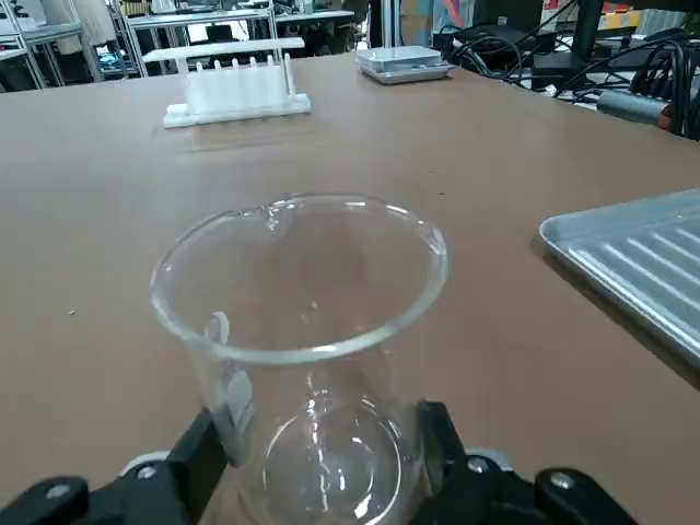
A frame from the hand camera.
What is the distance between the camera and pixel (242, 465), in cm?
Close to 16.3 cm.

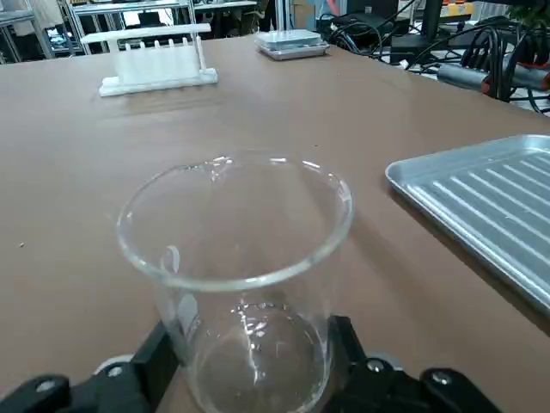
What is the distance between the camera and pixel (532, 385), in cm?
Close to 15.2 cm.

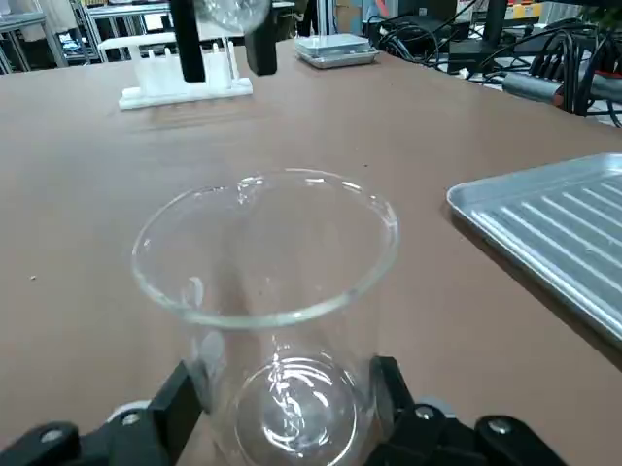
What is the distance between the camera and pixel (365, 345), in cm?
Close to 19.2 cm.

